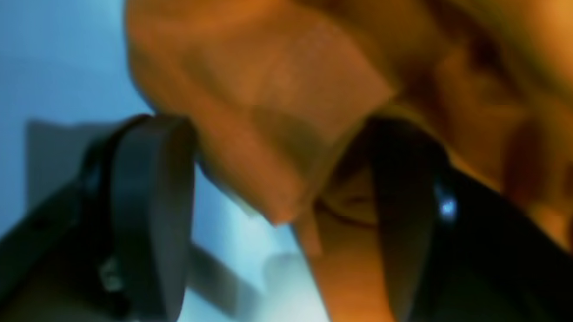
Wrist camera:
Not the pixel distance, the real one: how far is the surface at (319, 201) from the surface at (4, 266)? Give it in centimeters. About 7.2 centimeters apart.
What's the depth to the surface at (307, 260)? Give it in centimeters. Around 12.2 centimeters.
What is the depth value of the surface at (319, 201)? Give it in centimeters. 11.9 centimeters, roughly.
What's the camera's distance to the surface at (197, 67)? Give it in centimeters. 11.7 centimeters or so.
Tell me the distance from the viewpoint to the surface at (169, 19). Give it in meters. Roughly 0.118 meters.
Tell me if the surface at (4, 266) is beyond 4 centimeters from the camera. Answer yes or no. Yes
